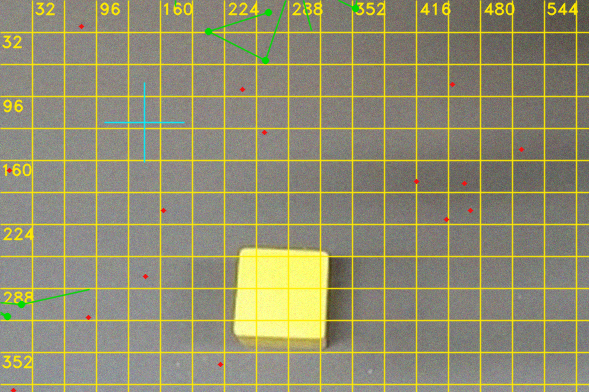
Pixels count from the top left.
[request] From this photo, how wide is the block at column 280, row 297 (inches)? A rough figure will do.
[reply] 2 inches.
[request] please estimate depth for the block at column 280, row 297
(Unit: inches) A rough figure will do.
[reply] 18 inches.
